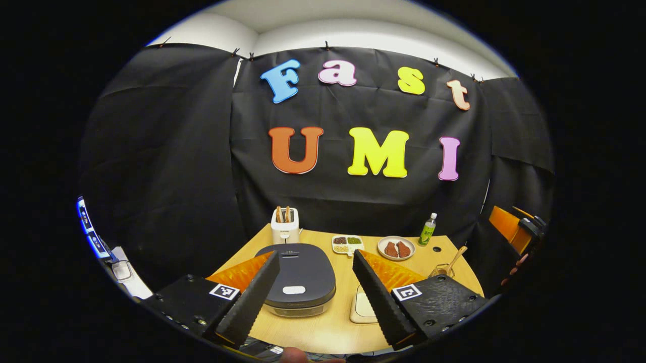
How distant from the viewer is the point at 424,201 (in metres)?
0.83

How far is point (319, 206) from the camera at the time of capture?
0.93 m

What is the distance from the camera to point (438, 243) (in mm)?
691

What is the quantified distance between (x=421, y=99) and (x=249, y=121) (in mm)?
1066

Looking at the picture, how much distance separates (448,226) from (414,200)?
341mm

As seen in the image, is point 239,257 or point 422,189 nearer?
point 239,257

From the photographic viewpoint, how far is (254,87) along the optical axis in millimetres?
807

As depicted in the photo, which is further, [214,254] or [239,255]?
[214,254]

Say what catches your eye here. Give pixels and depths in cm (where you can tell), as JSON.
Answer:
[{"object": "white toaster", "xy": [285, 229], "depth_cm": 60.8}, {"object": "green bottle", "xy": [427, 229], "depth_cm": 65.0}, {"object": "chopstick holder", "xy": [438, 271]}, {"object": "dark rice cooker", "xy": [302, 277]}, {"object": "wooden table", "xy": [323, 329]}, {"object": "small divided dish", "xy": [347, 244], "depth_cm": 73.0}]

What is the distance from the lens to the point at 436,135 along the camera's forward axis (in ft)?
2.41

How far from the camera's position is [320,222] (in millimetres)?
948

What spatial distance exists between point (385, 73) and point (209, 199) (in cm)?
136.9

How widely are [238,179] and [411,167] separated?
1063mm

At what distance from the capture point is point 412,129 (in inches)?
30.62

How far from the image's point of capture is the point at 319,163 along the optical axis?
0.89 m

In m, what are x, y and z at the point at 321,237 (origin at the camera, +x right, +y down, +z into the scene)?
(-0.010, 0.314, 0.802)

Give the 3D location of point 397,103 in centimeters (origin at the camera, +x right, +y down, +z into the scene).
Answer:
(42.9, -53.0, 74.5)
